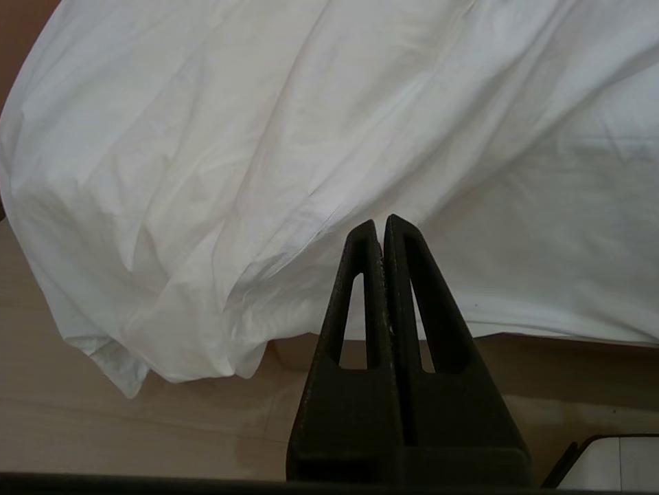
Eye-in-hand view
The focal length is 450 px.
**Estimate depth: the spot at (x=641, y=390).**
The camera is 0.733 m from the spot at (x=641, y=390).

**Find the real distance, not the image one, between the spot at (x=29, y=122) and the spot at (x=310, y=267).**
0.300 m

**Checking: how far is the spot at (x=175, y=91) from the spot at (x=99, y=420)?**
I get 0.714 m.

**Please report the distance between the lens and the spot at (x=99, y=420).**
Estimated at 0.829 m.

**Please compare the spot at (x=29, y=122) and the spot at (x=187, y=428) and say which is nearer to the camera.**
That would be the spot at (x=29, y=122).

**From this vantage point, how far off is the spot at (x=310, y=267)?**
Around 0.252 m.

**From this vantage point, how far off is the spot at (x=500, y=98)?**
It's about 0.262 m away.

